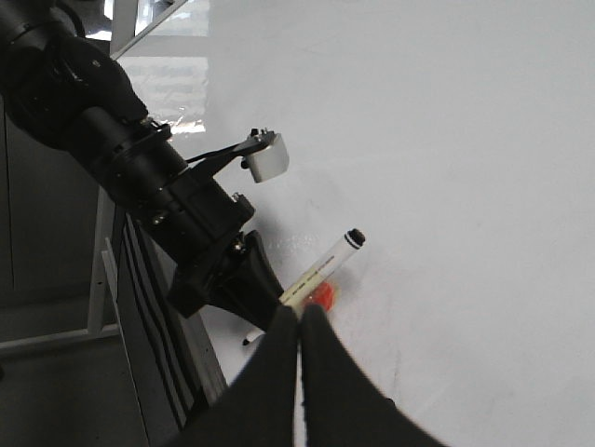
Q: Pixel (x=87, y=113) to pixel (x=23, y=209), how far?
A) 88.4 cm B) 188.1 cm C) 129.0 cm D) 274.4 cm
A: A)
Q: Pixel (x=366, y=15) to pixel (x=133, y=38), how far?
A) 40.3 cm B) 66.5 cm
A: A)
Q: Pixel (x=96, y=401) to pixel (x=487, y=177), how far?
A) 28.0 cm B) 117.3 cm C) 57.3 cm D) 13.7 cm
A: B)
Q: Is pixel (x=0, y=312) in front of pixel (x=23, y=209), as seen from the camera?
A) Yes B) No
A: B)
